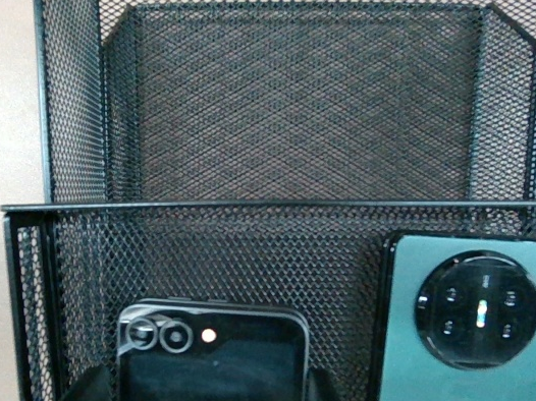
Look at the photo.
**How far left or right should I steer the arm to line up with the phone @ (211, 390) (centimeters)?**
right: 0.1 centimeters

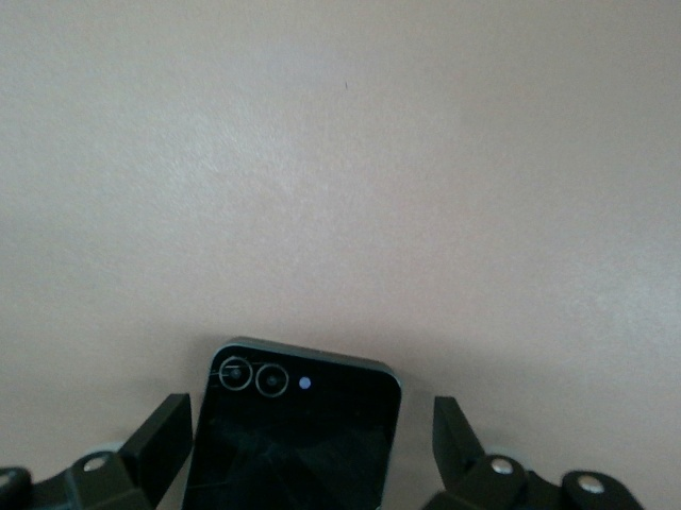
**How far left or right should I steer the arm to line up with the black phone @ (299, 422) (centimeters)?**
left: 0.5 centimeters

